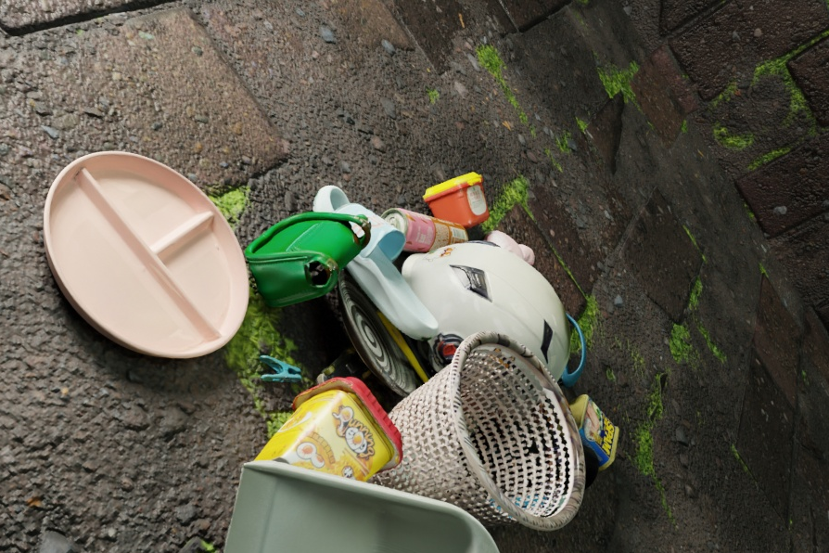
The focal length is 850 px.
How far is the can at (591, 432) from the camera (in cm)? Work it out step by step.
Edge pixels: (575, 398), (613, 462)
Actual span ~ 11.8 cm
Span in the image = sqrt((613 - 575)**2 + (462 - 398)**2) = 74 px
Distance from the camera = focal length * actual span / span in the image = 850 * 11.8 / 74 = 135.5 cm
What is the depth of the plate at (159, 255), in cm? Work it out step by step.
Edge pixels: (147, 157), (147, 355)
Actual span ~ 20.0 cm
Span in the image = 355 - 157 = 198 px
Distance from the camera = focal length * actual span / span in the image = 850 * 20.0 / 198 = 85.9 cm
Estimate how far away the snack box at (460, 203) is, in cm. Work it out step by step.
Edge pixels: (423, 199), (483, 179)
Actual span ~ 9.8 cm
Span in the image = sqrt((483 - 423)**2 + (199 - 179)**2) = 63 px
Distance from the camera = focal length * actual span / span in the image = 850 * 9.8 / 63 = 132.2 cm
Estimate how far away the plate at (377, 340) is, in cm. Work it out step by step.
Edge pixels: (339, 279), (410, 393)
Actual span ~ 16.6 cm
Span in the image = sqrt((410 - 339)**2 + (393 - 279)**2) = 134 px
Distance from the camera = focal length * actual span / span in the image = 850 * 16.6 / 134 = 105.3 cm
